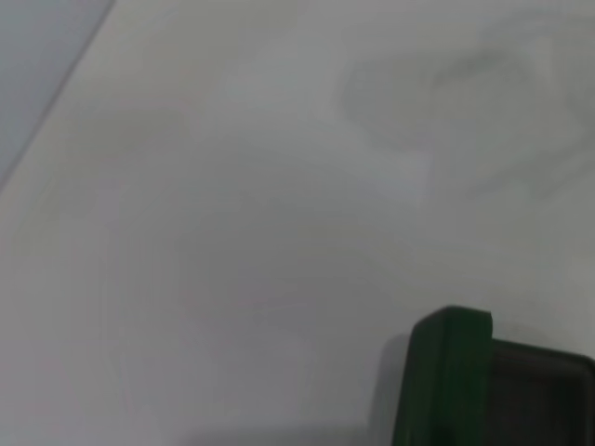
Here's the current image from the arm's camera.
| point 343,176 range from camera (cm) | 37.8 |
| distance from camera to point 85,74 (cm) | 44.6 |
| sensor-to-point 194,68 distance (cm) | 42.7 |
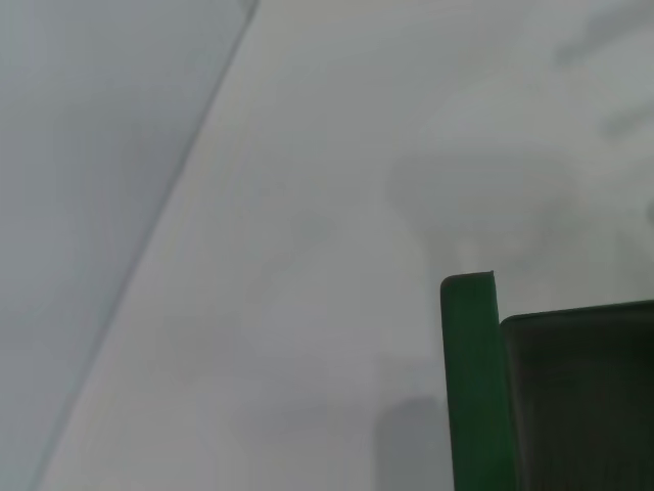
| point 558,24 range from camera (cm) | 42.4 |
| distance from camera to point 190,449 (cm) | 36.7 |
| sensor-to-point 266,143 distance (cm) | 46.9 |
